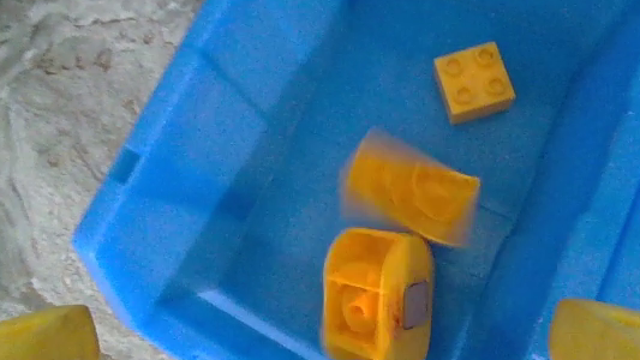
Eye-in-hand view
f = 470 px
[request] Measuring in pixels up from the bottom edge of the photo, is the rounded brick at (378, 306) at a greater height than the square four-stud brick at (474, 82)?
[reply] No
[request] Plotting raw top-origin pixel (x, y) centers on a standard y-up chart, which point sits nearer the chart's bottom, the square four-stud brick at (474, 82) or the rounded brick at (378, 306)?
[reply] The square four-stud brick
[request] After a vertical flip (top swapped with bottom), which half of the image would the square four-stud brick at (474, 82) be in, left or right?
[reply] Right
